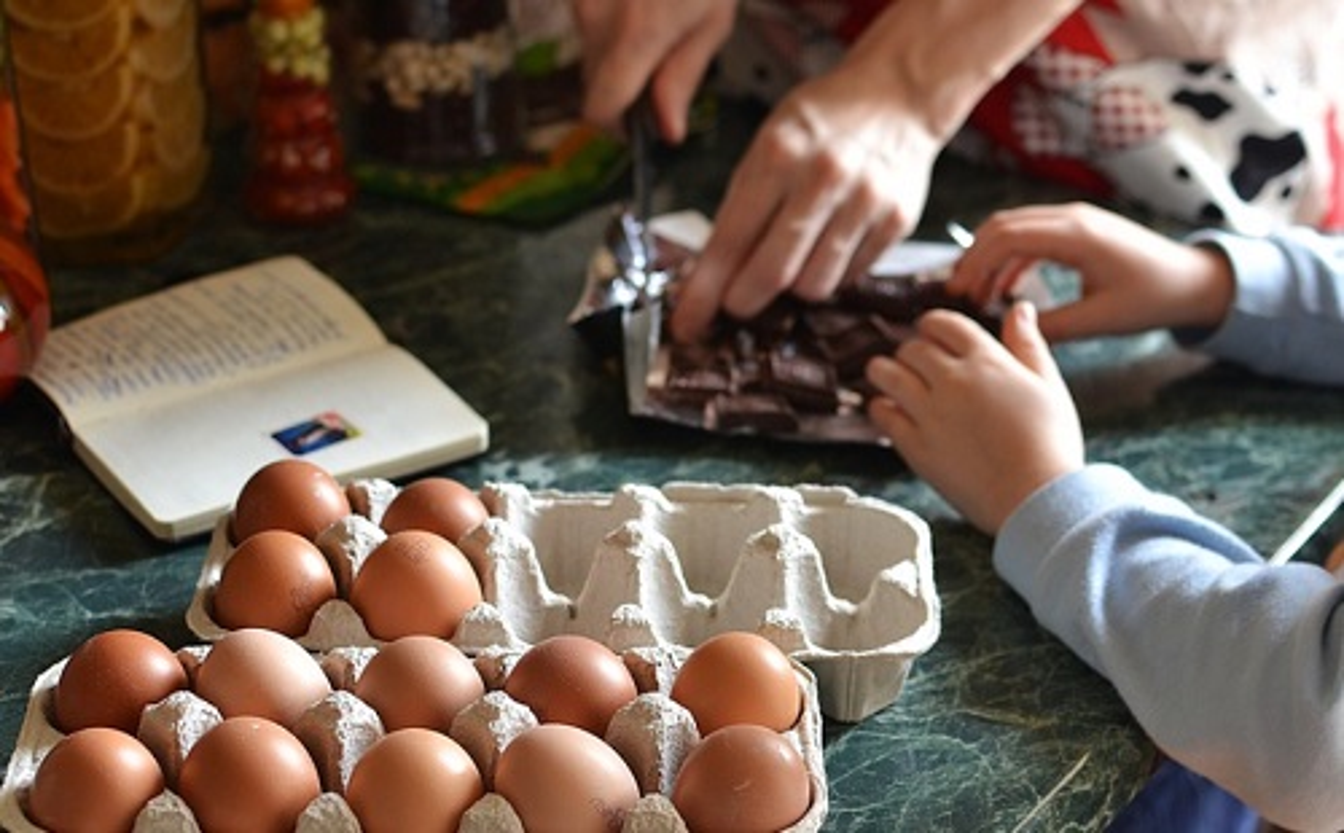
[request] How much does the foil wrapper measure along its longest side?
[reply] about 0.18 m
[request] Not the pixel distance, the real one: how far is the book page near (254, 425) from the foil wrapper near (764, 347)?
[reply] about 0.21 m
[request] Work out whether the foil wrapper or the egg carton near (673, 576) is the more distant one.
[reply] the foil wrapper
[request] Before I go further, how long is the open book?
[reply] about 0.18 m
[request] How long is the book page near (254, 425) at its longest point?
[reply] about 0.14 m
